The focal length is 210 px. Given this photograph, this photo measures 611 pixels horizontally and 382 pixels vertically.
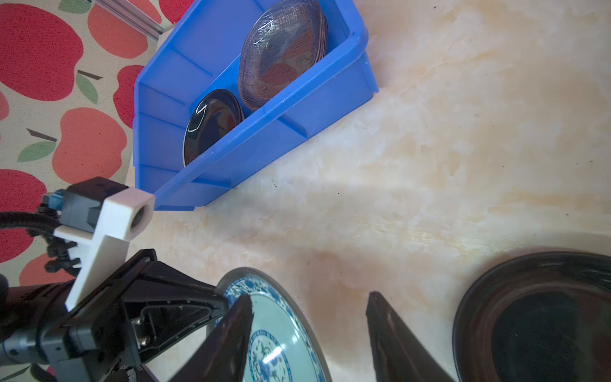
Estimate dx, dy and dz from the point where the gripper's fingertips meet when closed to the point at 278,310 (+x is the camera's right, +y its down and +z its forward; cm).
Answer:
(-2.2, 4.1, 6.9)

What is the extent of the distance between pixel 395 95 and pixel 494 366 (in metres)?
0.243

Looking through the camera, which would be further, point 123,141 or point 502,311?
point 123,141

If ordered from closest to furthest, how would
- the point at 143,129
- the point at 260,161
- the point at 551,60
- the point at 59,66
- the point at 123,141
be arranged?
1. the point at 551,60
2. the point at 260,161
3. the point at 143,129
4. the point at 59,66
5. the point at 123,141

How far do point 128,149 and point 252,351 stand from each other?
693 mm

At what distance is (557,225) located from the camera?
16.5cm

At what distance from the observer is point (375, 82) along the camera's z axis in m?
0.228

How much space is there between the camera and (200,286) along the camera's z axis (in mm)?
198

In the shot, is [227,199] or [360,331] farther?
[227,199]

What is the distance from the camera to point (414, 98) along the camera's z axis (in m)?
0.231

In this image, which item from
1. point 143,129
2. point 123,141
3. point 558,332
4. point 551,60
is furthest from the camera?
point 123,141

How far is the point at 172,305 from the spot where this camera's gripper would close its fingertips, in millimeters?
149

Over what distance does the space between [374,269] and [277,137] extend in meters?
0.176

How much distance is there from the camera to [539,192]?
17.2 cm

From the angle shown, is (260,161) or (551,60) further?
(260,161)

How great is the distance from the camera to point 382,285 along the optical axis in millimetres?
219

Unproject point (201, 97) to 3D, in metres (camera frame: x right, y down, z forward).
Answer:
(-0.217, -0.162, 0.432)

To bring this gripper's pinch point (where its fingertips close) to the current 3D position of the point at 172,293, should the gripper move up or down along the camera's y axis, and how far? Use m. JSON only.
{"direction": "down", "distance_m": 0.038}

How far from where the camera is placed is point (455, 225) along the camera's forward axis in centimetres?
19.6

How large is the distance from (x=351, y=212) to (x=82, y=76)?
740 mm

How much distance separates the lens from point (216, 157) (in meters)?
0.238

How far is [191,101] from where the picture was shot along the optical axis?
439 mm

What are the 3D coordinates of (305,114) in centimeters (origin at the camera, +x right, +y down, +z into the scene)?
(-0.3, -7.0, 23.6)

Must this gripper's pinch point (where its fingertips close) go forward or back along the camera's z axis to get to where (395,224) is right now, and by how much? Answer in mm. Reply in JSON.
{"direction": "forward", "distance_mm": 127}

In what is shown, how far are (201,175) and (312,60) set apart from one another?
201mm

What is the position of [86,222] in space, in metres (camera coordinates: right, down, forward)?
(-0.161, 0.027, 0.154)

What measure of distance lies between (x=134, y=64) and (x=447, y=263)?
862 mm
